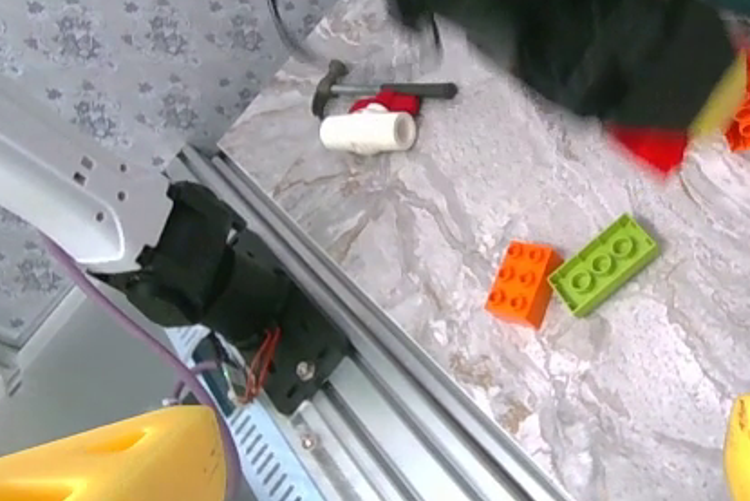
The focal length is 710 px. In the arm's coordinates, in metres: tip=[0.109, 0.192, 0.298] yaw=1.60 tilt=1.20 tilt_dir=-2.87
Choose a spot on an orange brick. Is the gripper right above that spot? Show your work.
Orange brick: at (521, 295)
Where the gripper would land: below the picture
Gap right in the picture ≈ -0.122 m
Gap up in the picture ≈ 0.178 m
Picture right, in the arm's axes = (cos(yaw), sin(yaw)) = (cos(1.60), sin(1.60)) = (-0.029, 1.000)
Picture up, in the arm's axes = (-sin(yaw), cos(yaw)) = (-1.000, -0.029)
Move = gap right × picture right + gap up × picture up = -0.122 × (-0.029, 1.000) + 0.178 × (-1.000, -0.029) = (-0.174, -0.127) m
New position = tip + move = (0.109, 0.192) + (-0.174, -0.127) = (-0.065, 0.065) m
Distance to move = √((-0.174)² + (-0.127)²) = 0.215 m
Lined up (within 0.02 m)? 0.215 ≥ 0.02, so no
